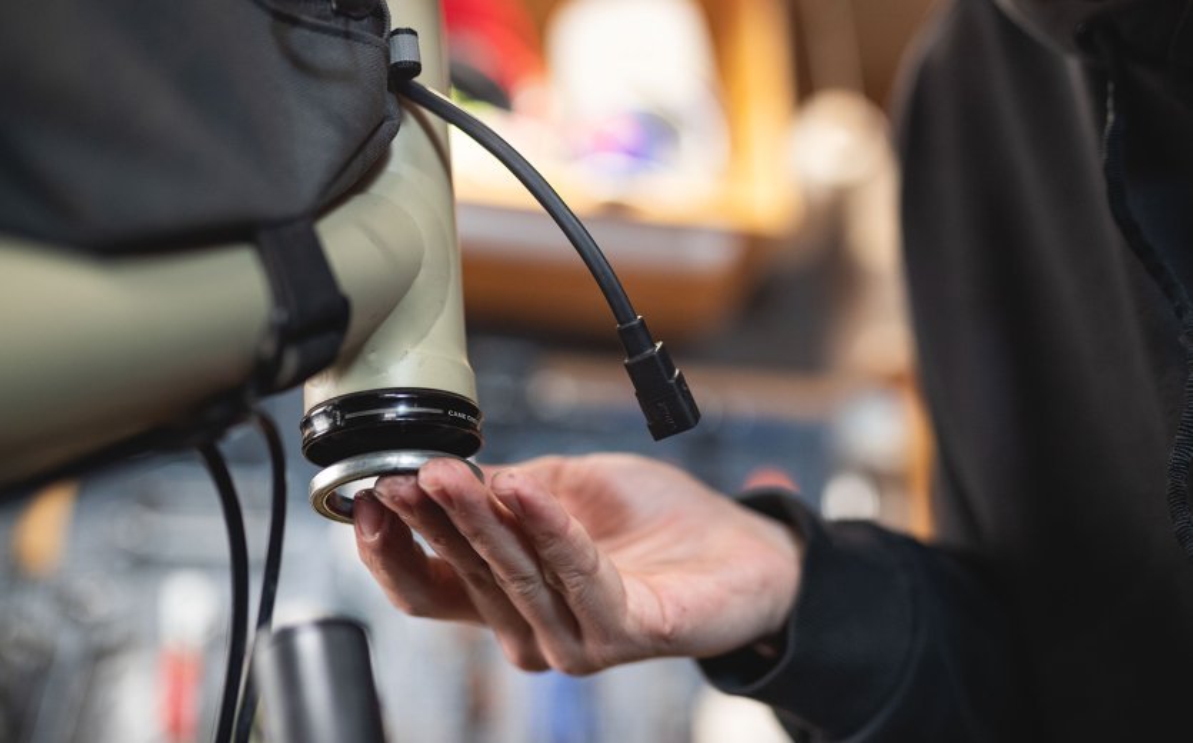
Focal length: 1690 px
Input: dist the black headset spacer located at (390, 425) to the black plug connector located at (657, 383)?
Output: 8.5 cm
Input: How far is the black plug connector located at (657, 383) from where the picture was taken?
Output: 52.2 cm
Input: Depth reading at the black cable located at (630, 326)?
Output: 51.9 cm
Input: Does the point at (266, 56) lie farther from the camera than the point at (1183, 142)? Reply YES or NO.
Output: NO
